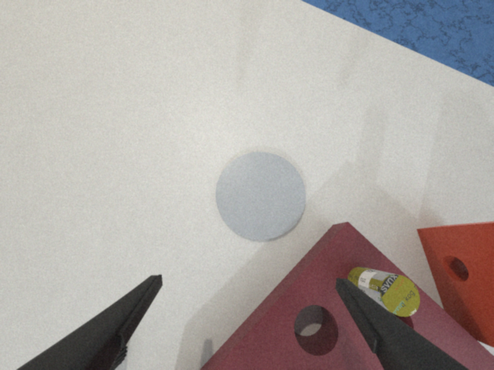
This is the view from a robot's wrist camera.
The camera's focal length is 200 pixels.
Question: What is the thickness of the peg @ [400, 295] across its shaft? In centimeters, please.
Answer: 2.2 cm

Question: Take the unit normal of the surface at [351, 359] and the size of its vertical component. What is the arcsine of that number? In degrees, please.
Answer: 90°

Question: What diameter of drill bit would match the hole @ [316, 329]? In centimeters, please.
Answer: 3.2 cm

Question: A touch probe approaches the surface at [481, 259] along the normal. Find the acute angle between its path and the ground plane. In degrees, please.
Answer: 0°

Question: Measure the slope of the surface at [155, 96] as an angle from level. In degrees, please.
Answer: 0°

